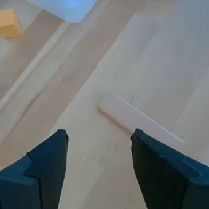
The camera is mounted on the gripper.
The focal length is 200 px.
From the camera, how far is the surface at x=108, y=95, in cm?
30.0 cm
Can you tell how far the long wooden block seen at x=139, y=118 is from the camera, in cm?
28.9 cm
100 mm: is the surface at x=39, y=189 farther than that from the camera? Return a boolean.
False
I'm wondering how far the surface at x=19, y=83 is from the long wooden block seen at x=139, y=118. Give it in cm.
19.0 cm
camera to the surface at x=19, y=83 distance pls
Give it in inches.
11.9 in
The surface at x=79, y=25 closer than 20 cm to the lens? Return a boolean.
False
